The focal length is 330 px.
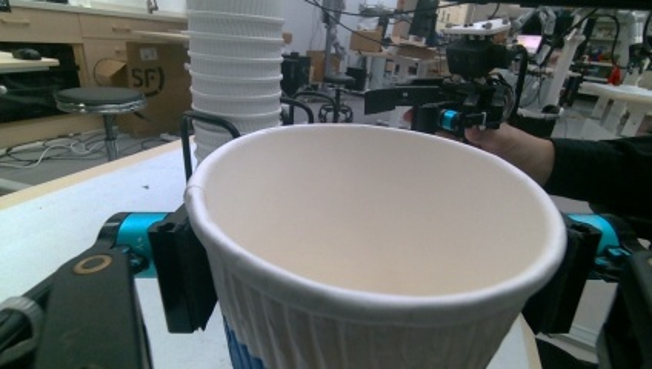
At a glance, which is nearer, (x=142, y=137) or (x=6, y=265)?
(x=6, y=265)

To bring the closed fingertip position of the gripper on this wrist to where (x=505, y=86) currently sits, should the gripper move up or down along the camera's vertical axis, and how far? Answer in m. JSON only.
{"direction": "up", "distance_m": 0.096}

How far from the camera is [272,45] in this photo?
267 mm

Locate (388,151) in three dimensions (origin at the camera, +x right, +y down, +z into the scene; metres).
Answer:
(0.018, -0.009, 0.096)

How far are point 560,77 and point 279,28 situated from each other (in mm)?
3042

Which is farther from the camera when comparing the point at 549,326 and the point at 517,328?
the point at 517,328

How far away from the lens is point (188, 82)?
254.6 cm

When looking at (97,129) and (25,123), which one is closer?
(25,123)

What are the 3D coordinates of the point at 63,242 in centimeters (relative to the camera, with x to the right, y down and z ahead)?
(-24.6, 5.4, 31.0)

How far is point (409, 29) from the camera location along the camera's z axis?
9.191 ft

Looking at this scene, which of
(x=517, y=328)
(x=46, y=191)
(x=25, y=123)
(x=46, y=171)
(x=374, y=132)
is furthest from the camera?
(x=25, y=123)

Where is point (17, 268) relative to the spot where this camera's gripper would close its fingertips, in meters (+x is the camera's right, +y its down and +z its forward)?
(-0.265, 0.062, 0.161)

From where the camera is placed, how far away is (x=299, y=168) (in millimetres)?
94

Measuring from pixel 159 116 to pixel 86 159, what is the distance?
625 millimetres

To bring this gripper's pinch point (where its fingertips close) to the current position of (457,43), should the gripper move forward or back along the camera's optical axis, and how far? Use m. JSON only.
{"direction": "forward", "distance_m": 0.206}

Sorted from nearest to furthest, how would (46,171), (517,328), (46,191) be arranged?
(517,328) → (46,191) → (46,171)

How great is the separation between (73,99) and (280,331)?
5.257 ft

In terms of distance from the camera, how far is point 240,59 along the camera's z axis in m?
0.254

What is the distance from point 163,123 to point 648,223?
106.90 inches

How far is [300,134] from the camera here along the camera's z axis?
9.4 centimetres

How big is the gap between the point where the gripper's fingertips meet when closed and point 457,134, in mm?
208

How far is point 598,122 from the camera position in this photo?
2940mm

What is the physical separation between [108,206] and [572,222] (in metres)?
0.423

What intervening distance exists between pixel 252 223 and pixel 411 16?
3146 millimetres

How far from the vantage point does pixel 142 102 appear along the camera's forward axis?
142.2 centimetres

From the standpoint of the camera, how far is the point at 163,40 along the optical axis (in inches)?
91.34

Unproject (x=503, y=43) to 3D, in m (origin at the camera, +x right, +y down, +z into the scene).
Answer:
(0.160, -0.127, 0.299)
